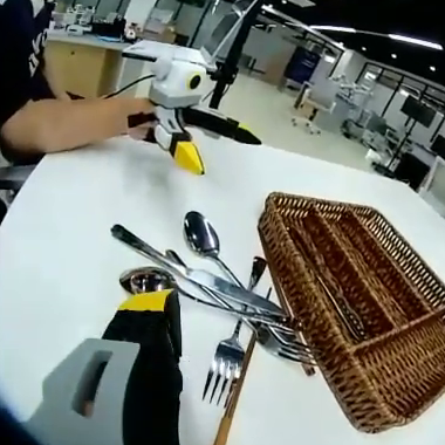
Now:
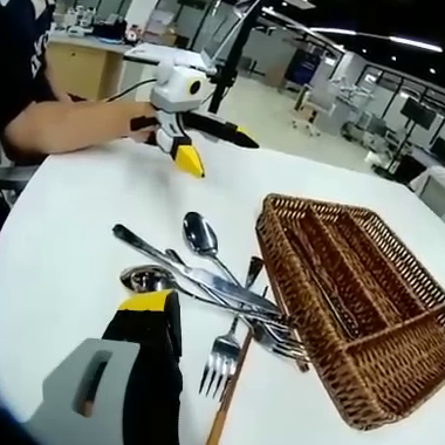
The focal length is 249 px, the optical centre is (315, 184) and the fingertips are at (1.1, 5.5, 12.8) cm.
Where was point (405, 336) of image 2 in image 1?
[411, 337]
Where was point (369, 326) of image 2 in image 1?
[376, 327]
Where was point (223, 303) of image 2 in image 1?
[225, 306]
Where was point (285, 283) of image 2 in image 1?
[289, 284]
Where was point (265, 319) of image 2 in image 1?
[269, 321]
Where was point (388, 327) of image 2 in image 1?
[394, 328]
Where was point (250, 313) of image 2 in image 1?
[253, 315]
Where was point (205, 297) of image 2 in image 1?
[207, 300]
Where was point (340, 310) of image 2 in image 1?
[345, 311]
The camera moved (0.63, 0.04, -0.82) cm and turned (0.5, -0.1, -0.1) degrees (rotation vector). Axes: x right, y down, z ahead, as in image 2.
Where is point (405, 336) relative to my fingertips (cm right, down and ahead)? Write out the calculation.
Same point in image 1: (411, 337)
Lens distortion: too large to triangulate
Depth by eye ≈ 28.8 cm
Right of the camera ≈ 12.9 cm
Down from the camera ≈ 21.8 cm
From the fingertips = (right, down, depth) - fingertips = (12.9, 21.8, 28.8) - (1.1, 5.5, 12.8) = (11.8, 16.3, 16.0) cm
Between the fingers? no
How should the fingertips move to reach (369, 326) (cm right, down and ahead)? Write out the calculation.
Same point in image 1: (376, 327)
Lens distortion: too large to triangulate
Depth by eye ≈ 26.8 cm
Right of the camera ≈ 6.7 cm
Down from the camera ≈ 17.7 cm
From the fingertips = (right, down, depth) - fingertips = (6.7, 17.7, 26.8) - (1.1, 5.5, 12.8) = (5.6, 12.2, 14.0) cm
Between the fingers? no
